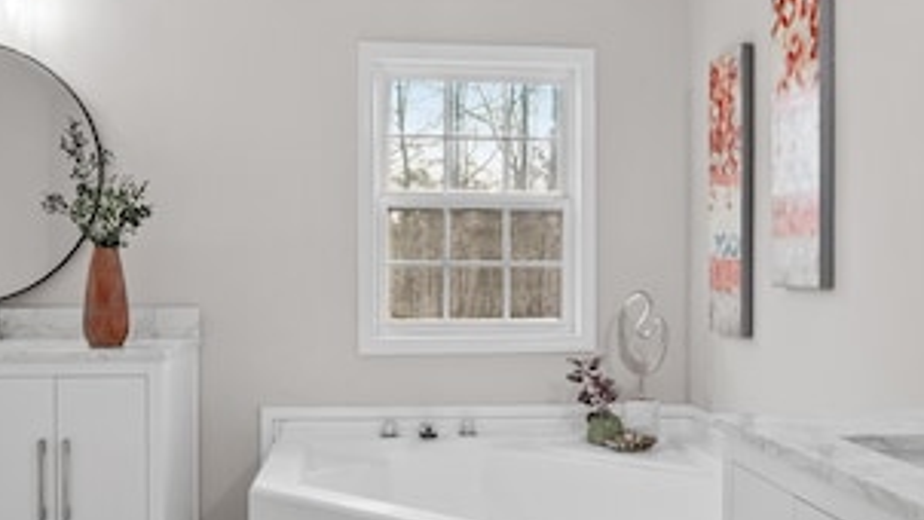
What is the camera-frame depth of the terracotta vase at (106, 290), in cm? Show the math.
Edges: (106, 245), (106, 349)
Actual size parallel to the image plane ~ 32.3 cm
Size in the image = 349 - 245 = 104 px
Focal length ~ 1090 px
Depth = focal length * actual size / size in the image = 1090 * 32.3 / 104 = 338.5 cm
